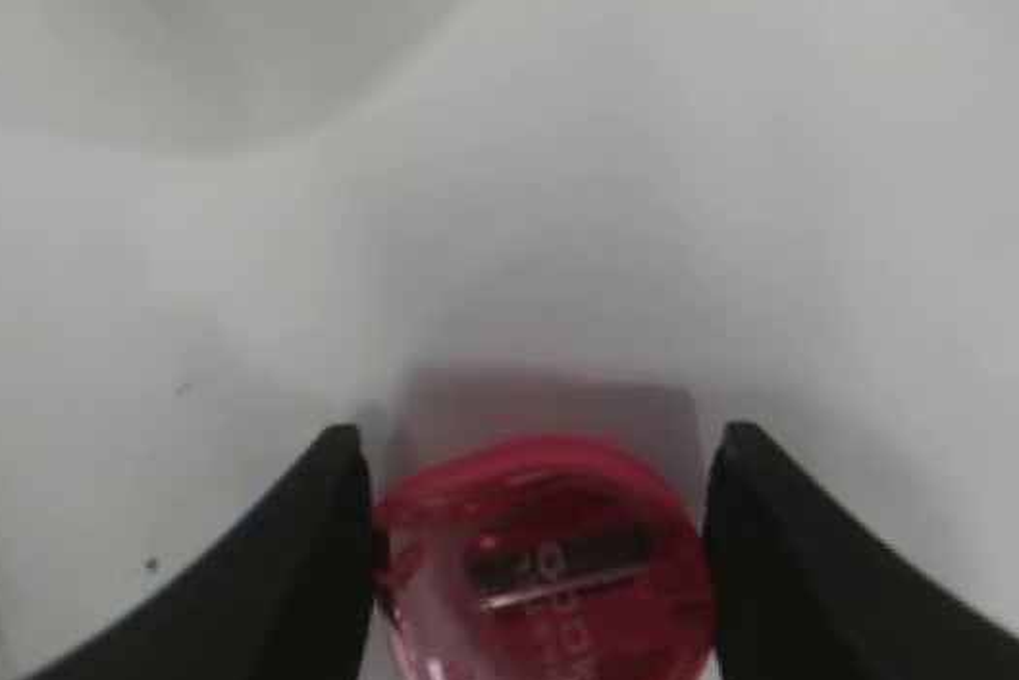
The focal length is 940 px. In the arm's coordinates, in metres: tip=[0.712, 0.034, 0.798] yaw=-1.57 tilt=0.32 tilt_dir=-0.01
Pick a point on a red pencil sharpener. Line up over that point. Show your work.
Red pencil sharpener: pixel (551, 582)
Spot straight below the gripper: (536, 452)
Error right in the image ~ 0.002 m
Error up in the image ~ -0.010 m
Image right, in the arm's axes = (cos(yaw), sin(yaw)) = (cos(-1.57), sin(-1.57)) = (0.001, -1.000)
Image up, in the arm's axes = (-sin(yaw), cos(yaw)) = (1.000, 0.001)
Move = error right * image right + error up * image up = 0.002 * (0.001, -1.000) + (-0.010) * (1.000, 0.001) = (-0.010, -0.002) m
Target = tip + move = (0.712, 0.034) + (-0.010, -0.002) = (0.702, 0.032) m
Length of the move = sqrt((-0.010)**2 + (-0.002)**2) = 0.010 m
Lined up before moving (within 0.02 m)? 0.010 < 0.02, so yes
